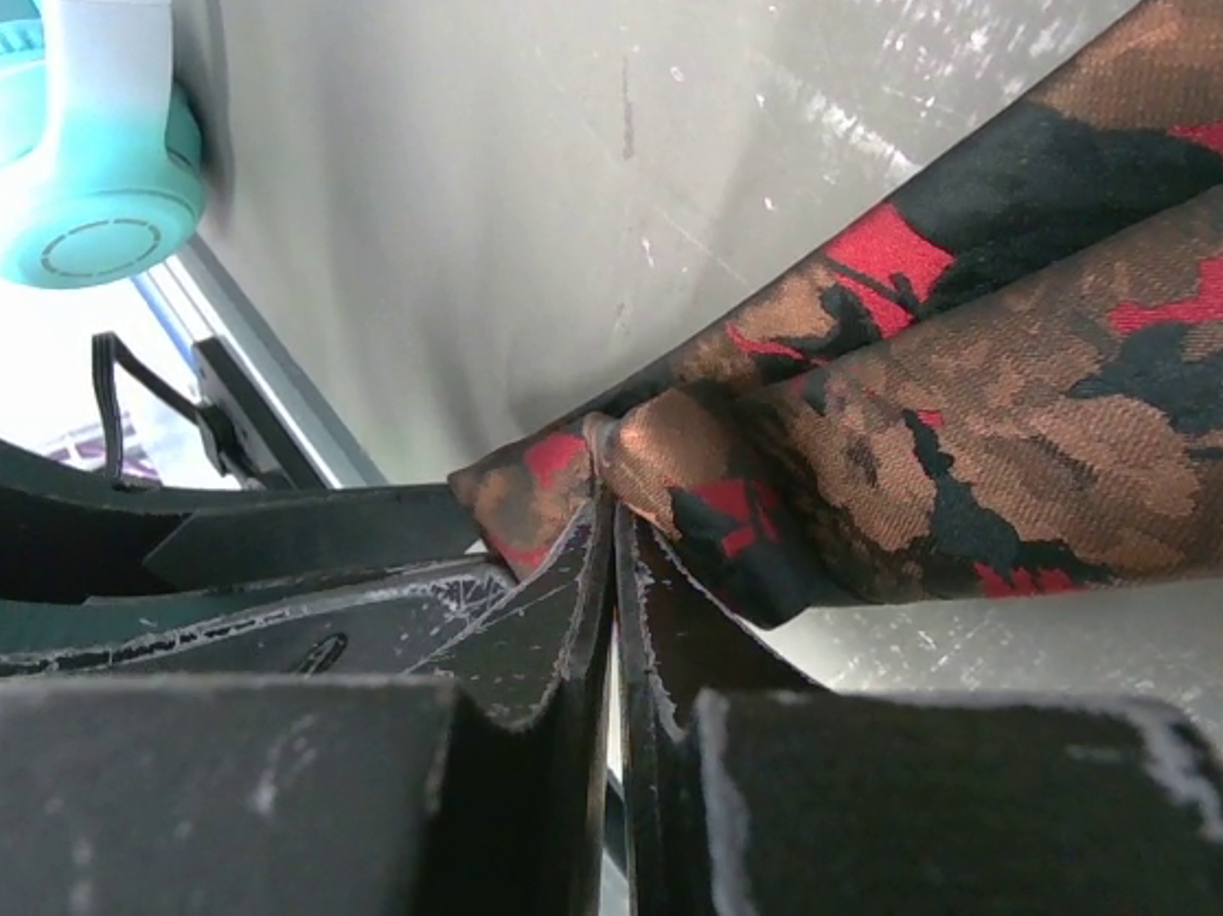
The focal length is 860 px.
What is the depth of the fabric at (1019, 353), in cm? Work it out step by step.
Real size ≈ 4.7 cm
Opposite edges: (903, 189), (1177, 577)
Size in the image = √((1177 - 903)² + (577 - 189)²) = 475 px
Depth = focal length × real size / size in the image = 860 × 4.7 / 475 = 8.5 cm
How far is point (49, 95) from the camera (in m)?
0.221
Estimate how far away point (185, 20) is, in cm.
25.4
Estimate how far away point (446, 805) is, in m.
0.031
